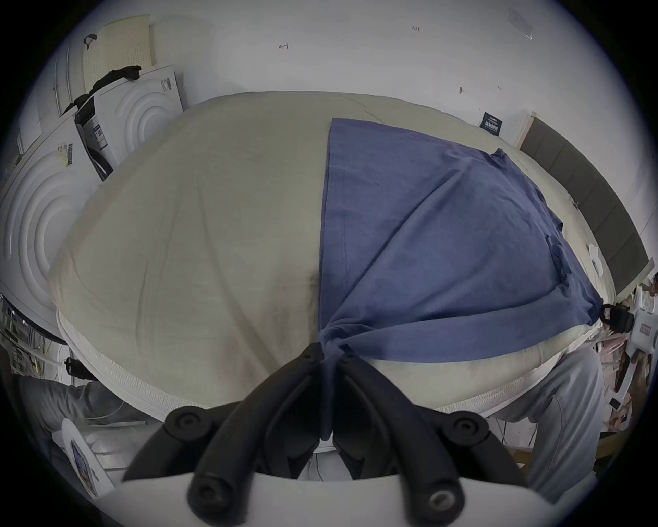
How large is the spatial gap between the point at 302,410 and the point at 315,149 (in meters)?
0.328

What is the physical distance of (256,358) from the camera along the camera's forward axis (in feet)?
0.415

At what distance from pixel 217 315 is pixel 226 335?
19 mm

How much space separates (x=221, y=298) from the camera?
0.148 metres

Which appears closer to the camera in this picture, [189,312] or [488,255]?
[189,312]

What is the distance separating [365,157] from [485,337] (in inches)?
11.26

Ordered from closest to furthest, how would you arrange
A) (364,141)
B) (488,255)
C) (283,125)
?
(488,255), (364,141), (283,125)

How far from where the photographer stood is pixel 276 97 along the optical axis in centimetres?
54.9

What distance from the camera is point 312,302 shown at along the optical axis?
0.152 m

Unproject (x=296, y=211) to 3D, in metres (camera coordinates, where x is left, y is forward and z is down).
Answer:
(0.036, 0.202, -0.057)

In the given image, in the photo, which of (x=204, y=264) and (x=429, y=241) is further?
(x=429, y=241)

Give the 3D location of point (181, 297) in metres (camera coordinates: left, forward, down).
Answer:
(0.137, 0.144, 0.031)

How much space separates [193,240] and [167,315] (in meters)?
0.085

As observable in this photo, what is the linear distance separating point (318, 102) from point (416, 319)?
26.79 inches

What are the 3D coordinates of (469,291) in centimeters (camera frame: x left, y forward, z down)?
(-14.0, 16.1, 2.8)

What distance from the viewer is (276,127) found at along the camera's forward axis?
0.341 m

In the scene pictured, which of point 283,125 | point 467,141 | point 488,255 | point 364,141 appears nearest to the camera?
point 488,255

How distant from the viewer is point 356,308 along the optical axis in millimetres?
146

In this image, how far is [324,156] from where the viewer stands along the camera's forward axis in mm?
268

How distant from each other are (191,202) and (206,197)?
0.075 ft

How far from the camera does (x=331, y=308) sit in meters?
0.150

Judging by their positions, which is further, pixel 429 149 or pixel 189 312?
pixel 429 149

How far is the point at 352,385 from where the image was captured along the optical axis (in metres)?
0.071
